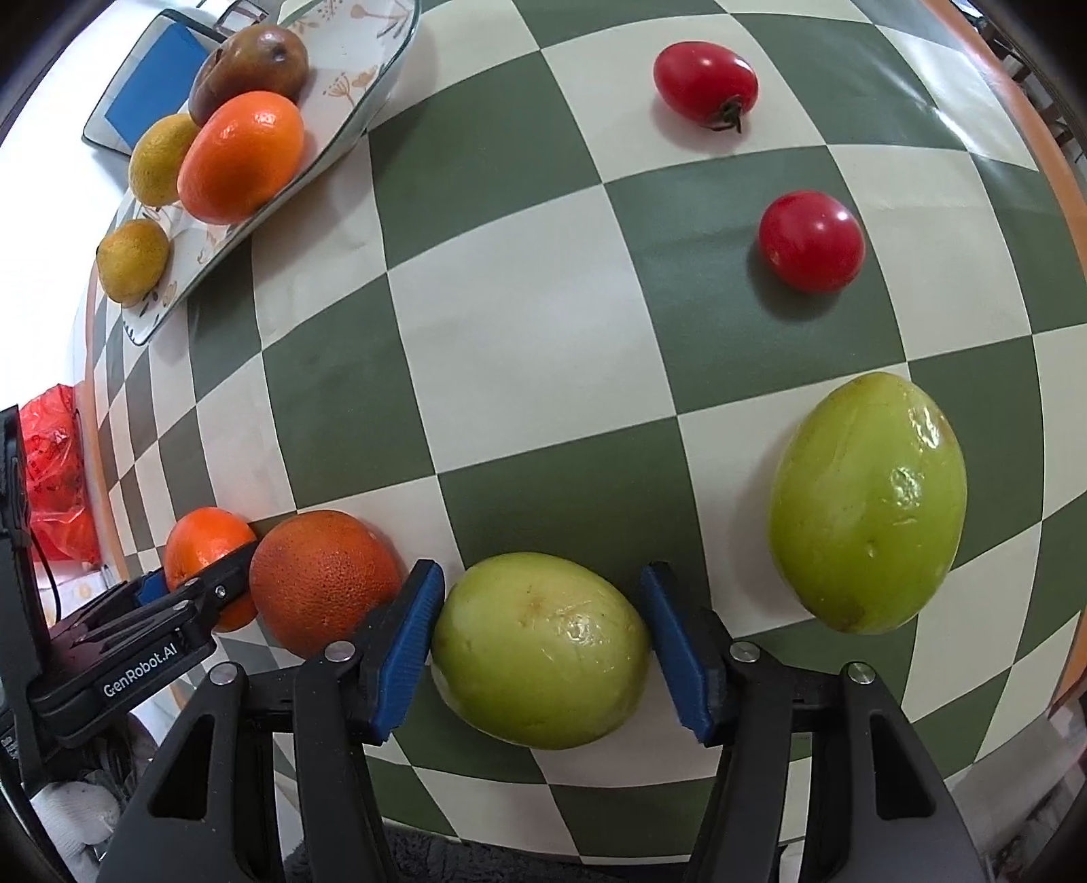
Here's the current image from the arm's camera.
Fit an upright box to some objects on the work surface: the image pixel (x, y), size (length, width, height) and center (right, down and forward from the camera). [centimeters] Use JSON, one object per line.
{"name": "red cherry tomato", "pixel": [810, 239], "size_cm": [2.9, 2.6, 2.0], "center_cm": [7.0, -5.3, 8.6]}

